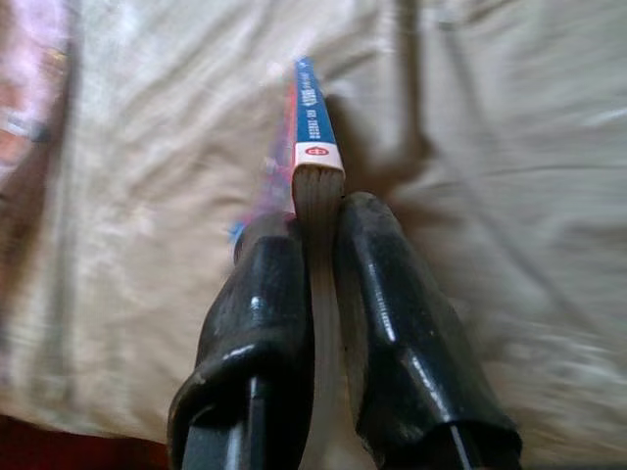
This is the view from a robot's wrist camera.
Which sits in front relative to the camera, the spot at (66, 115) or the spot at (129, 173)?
The spot at (129, 173).
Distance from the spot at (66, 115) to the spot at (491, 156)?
Roughly 69.1 cm.
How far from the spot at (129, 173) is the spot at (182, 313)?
Roughly 22.4 cm.
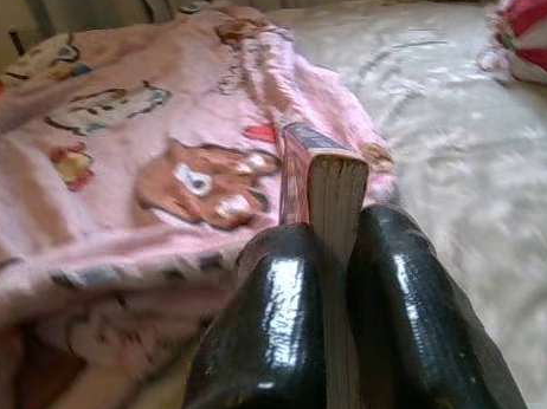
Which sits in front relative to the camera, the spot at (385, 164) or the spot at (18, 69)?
The spot at (385, 164).
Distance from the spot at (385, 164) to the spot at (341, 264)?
Roughly 51.5 cm.
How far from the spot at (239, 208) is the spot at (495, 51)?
Roughly 58.2 cm.
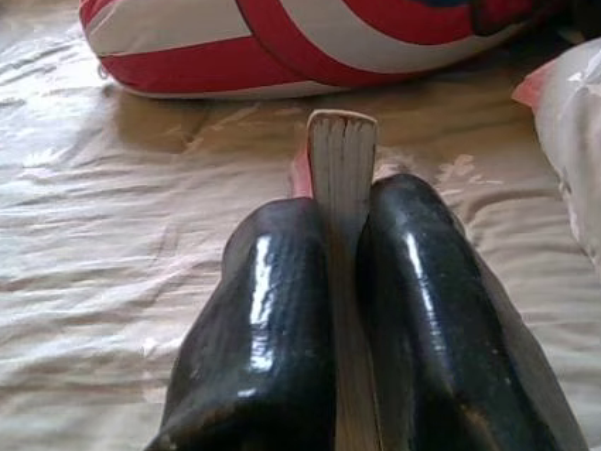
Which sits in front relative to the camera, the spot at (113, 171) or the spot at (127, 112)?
The spot at (113, 171).
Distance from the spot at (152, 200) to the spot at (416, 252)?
Roughly 56.4 cm.
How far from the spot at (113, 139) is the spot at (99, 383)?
Roughly 39.3 cm.
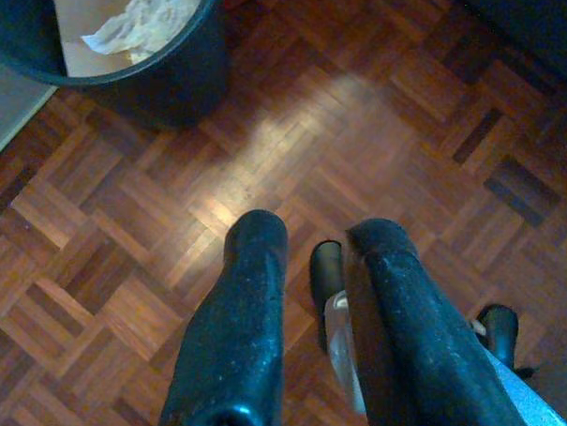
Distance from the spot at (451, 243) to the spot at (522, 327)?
Roughly 18.5 cm.
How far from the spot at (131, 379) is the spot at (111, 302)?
Roughly 13.3 cm.
